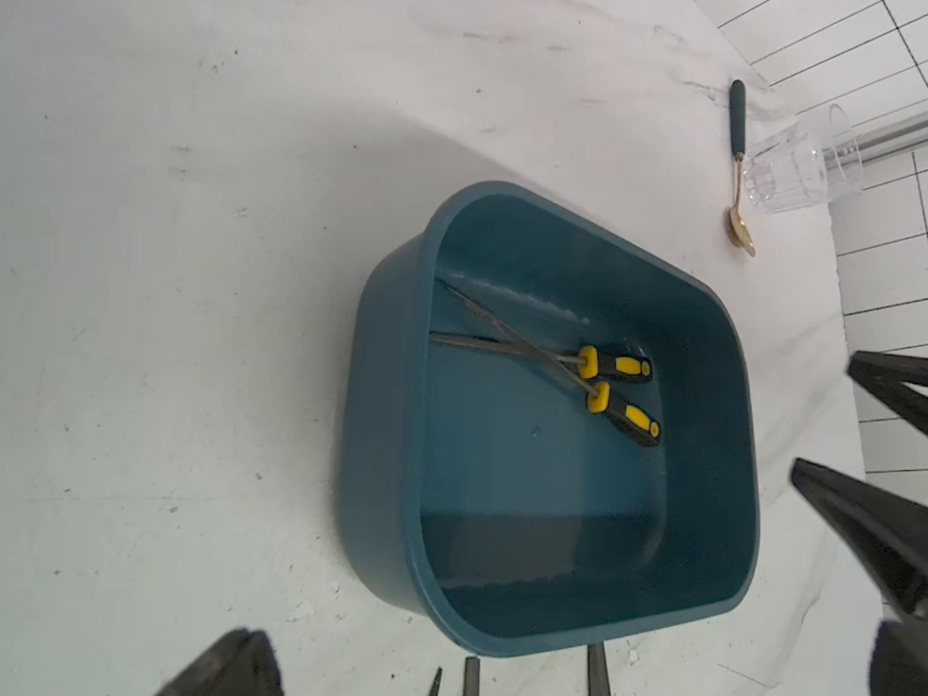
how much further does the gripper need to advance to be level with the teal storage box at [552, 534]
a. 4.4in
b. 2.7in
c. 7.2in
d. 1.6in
c
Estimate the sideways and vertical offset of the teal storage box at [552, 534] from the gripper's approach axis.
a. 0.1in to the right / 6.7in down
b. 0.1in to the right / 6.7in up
a
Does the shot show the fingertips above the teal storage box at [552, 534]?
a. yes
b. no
b
